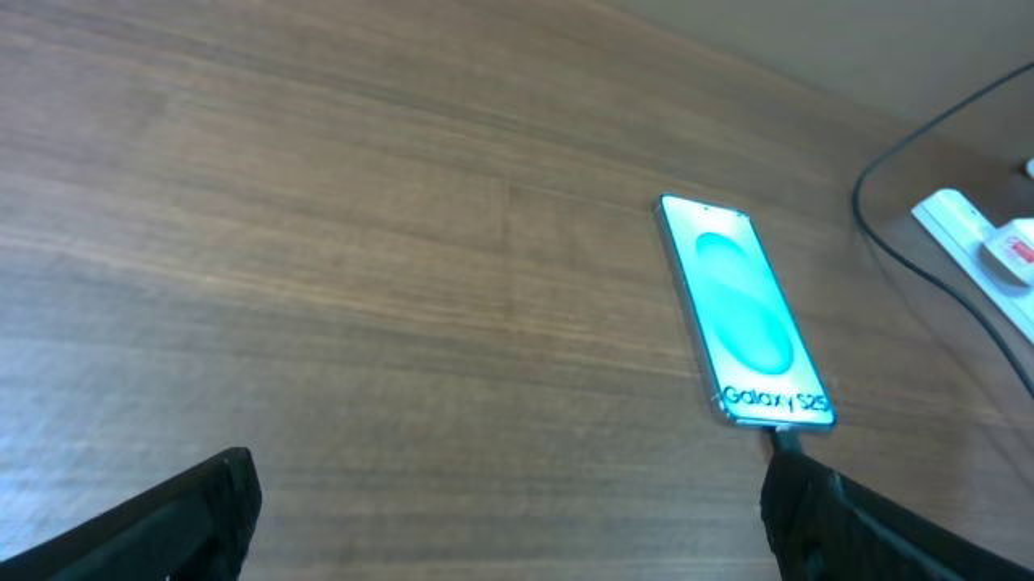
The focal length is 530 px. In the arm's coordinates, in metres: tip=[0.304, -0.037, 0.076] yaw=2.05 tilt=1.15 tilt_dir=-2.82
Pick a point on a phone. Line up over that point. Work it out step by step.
Phone: at (760, 373)
Spot straight below the gripper: (412, 568)
Error right in the picture ≈ 0.158 m
Error up in the picture ≈ 0.097 m
Picture right, in the arm's axes = (cos(yaw), sin(yaw)) = (cos(2.05), sin(2.05)) = (-0.461, 0.887)
Picture up, in the arm's axes = (-sin(yaw), cos(yaw)) = (-0.887, -0.461)
Move = error right × picture right + error up × picture up = 0.158 × (-0.461, 0.887) + 0.097 × (-0.887, -0.461) = (-0.159, 0.095) m
Goal = tip + move = (0.304, -0.037) + (-0.159, 0.095) = (0.145, 0.058) m
Distance to move = √((-0.159)² + 0.095²) = 0.185 m
Lined up already (within 0.02 m)? 0.185 ≥ 0.02, so no
